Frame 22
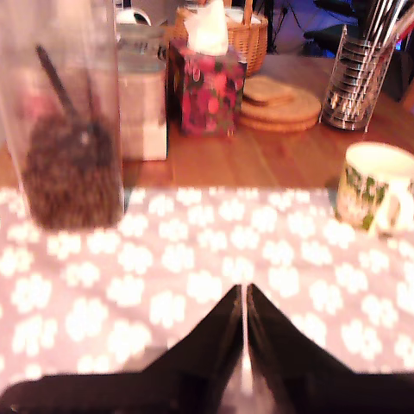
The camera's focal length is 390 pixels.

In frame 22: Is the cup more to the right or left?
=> Right.
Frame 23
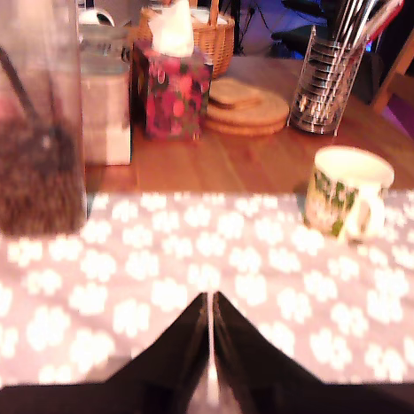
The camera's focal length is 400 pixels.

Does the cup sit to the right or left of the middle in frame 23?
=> Right.
